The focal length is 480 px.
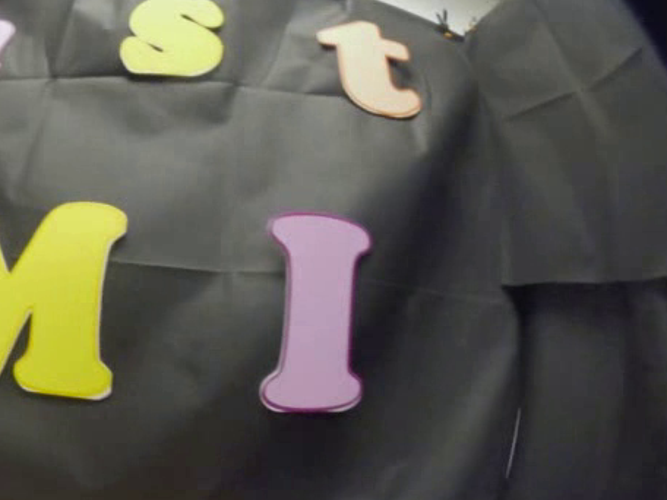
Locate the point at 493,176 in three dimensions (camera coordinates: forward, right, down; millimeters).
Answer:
(1023, 361, -201)

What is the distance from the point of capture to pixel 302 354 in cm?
69.6

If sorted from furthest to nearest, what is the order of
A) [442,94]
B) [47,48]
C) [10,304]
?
1. [442,94]
2. [47,48]
3. [10,304]

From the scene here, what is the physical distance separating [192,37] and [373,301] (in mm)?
662

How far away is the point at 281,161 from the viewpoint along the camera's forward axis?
2.641 feet

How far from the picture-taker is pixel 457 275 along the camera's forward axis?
0.873 m

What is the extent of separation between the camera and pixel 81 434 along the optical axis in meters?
0.566

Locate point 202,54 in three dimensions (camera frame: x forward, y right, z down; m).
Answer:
(0.847, -0.206, -0.441)

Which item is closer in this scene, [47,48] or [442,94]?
[47,48]

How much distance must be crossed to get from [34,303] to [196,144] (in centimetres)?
39.3

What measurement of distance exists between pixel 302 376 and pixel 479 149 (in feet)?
2.297

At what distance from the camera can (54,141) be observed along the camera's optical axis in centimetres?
70.6

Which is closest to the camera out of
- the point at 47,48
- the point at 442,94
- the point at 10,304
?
the point at 10,304

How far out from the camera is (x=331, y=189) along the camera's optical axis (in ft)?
2.656

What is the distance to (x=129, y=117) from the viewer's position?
754mm

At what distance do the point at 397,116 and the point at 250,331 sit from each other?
0.567 metres

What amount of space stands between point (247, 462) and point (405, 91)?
0.853 metres

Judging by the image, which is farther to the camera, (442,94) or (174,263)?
(442,94)

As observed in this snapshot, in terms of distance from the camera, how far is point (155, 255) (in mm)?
685

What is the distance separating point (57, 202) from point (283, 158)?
375mm

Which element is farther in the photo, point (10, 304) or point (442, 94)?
point (442, 94)

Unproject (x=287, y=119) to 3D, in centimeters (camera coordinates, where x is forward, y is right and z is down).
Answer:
(83.9, -6.4, -26.7)

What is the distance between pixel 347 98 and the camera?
912 millimetres
